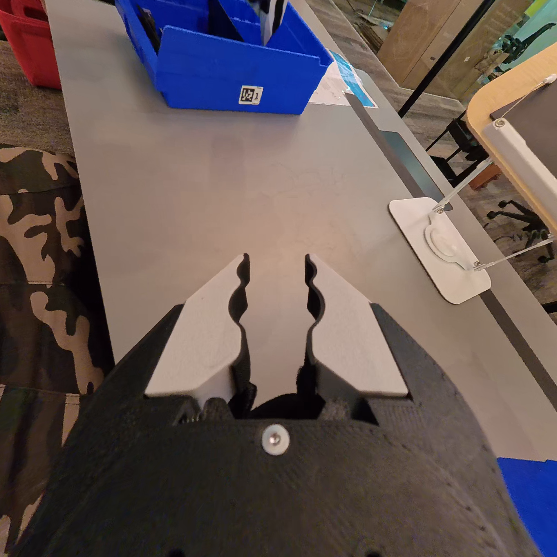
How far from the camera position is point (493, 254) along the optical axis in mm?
528

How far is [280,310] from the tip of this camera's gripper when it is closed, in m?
0.15

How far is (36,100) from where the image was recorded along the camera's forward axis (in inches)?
42.40

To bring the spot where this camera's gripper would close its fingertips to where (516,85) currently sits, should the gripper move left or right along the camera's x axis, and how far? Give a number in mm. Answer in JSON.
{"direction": "right", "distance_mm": 340}

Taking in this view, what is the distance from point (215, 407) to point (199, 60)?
43.3cm

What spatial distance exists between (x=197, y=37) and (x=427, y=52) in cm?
345.2

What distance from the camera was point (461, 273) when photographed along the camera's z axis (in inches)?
17.57

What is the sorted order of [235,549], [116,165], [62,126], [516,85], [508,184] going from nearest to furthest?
[235,549] → [116,165] → [516,85] → [62,126] → [508,184]

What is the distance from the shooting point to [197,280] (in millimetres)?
268

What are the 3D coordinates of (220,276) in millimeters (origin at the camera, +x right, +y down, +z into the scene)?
(-28, -1, 112)

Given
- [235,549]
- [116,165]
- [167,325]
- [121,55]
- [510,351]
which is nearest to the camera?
[235,549]

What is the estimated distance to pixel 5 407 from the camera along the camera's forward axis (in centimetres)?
19.5

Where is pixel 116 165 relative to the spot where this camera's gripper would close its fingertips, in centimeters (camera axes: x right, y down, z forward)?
(-20.3, -12.7, 14.0)

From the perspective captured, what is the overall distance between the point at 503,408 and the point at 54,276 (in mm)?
620

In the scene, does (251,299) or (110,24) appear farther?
(110,24)

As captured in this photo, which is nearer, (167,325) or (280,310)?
(167,325)

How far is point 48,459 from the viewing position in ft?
0.65

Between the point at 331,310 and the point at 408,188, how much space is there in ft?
1.80

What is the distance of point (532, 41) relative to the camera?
147.46 inches

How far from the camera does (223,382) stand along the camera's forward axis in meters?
0.07

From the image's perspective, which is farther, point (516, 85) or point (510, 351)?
point (510, 351)

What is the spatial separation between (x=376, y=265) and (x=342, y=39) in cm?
369.8

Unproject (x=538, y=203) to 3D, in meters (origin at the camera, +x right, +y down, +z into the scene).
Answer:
(0.341, -0.098, 0.306)

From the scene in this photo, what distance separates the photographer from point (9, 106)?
1.02 meters

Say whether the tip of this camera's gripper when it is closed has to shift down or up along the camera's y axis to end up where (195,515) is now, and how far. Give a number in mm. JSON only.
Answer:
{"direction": "down", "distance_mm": 55}

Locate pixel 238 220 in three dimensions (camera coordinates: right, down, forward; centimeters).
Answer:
(-5.6, -8.0, 32.3)

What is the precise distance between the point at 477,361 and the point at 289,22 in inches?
27.55
